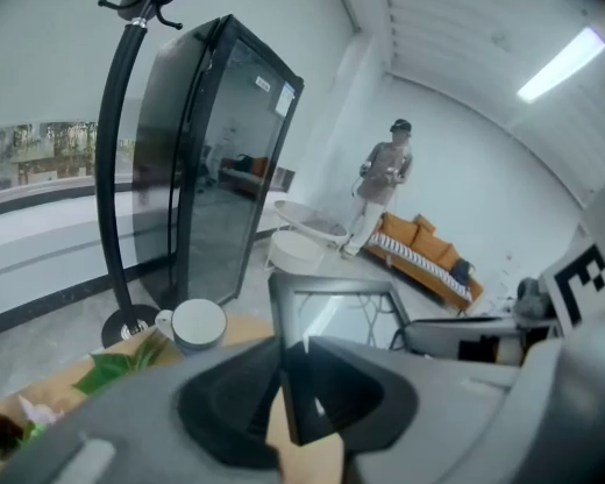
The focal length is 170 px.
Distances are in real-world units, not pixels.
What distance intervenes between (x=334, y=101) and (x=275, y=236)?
145.3cm

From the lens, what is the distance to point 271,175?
2.071 feet

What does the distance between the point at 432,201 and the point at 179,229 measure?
276.1cm

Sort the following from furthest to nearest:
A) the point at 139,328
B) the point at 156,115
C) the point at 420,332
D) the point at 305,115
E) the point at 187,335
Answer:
the point at 305,115
the point at 139,328
the point at 156,115
the point at 187,335
the point at 420,332

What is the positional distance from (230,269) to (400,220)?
2.258 meters

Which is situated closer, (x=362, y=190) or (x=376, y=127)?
(x=362, y=190)

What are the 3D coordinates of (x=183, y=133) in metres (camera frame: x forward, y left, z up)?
(0.302, 0.256, 0.244)

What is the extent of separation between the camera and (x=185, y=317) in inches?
7.23

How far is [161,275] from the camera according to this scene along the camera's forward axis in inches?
19.36

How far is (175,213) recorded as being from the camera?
37.4cm

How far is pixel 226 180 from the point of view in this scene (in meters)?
0.461

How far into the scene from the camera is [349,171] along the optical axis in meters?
2.468

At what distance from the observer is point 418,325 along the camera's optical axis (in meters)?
0.136

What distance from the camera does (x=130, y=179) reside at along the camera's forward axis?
0.633m

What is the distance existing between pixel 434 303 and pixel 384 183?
1591 mm

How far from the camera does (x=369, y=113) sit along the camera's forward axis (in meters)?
2.114

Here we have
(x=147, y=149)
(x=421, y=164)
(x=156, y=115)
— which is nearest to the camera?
(x=156, y=115)

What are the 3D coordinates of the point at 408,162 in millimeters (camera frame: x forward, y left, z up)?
(1478, -1016, 754)

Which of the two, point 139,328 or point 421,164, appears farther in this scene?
point 421,164

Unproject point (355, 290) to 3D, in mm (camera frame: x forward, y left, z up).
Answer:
(151, -47, -43)

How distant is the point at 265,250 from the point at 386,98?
268.3 cm

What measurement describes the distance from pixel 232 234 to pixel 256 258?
0.691 metres
